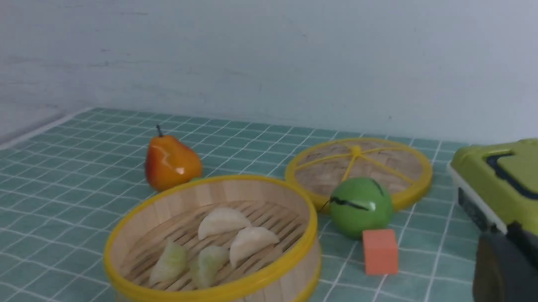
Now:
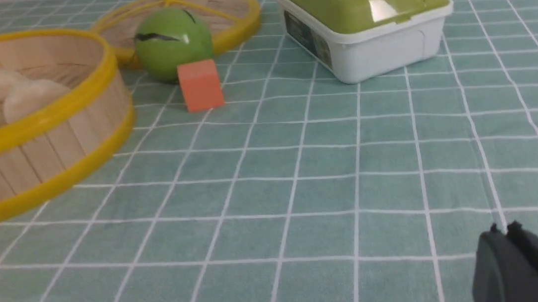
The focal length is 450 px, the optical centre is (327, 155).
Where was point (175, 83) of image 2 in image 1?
[356, 241]
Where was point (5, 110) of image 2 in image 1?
[231, 249]
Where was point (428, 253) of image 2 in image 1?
out of view
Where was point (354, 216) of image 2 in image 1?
out of view
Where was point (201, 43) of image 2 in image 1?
[385, 212]
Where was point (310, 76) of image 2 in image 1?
hidden
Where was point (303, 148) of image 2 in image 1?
out of view
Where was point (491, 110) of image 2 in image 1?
out of view
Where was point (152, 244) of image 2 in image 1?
out of view
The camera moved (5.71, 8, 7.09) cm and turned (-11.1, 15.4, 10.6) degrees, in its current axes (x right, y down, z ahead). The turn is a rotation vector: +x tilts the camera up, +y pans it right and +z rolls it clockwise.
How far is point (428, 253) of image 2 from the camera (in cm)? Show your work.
Match in image 1: out of view, so can't triangulate
Estimated depth ≈ 28.6 cm
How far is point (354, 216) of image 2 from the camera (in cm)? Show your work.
Match in image 1: out of view, so can't triangulate
Estimated depth ≈ 31.8 cm
